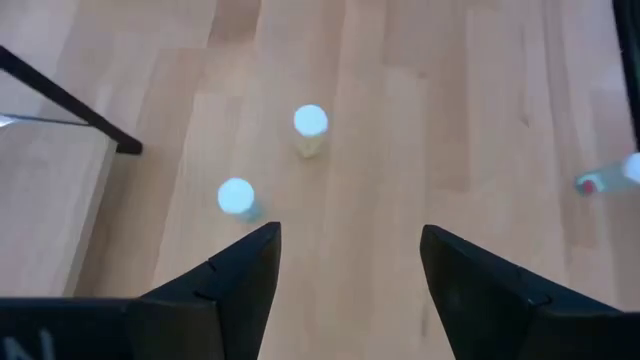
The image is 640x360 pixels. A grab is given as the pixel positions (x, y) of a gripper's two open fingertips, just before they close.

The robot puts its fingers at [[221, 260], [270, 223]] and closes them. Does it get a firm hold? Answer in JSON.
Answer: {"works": false, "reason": "slips"}

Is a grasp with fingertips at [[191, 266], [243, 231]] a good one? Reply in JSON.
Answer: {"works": false, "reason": "finger_hits_object"}

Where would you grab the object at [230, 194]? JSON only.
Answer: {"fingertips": [[219, 223], [264, 185]]}

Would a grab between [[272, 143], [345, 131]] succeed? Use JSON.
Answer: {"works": true}

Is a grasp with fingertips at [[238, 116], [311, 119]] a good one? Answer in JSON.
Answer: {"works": false, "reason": "finger_hits_object"}

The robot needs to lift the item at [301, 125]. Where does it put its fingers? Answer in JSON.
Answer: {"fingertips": [[283, 134], [336, 138]]}

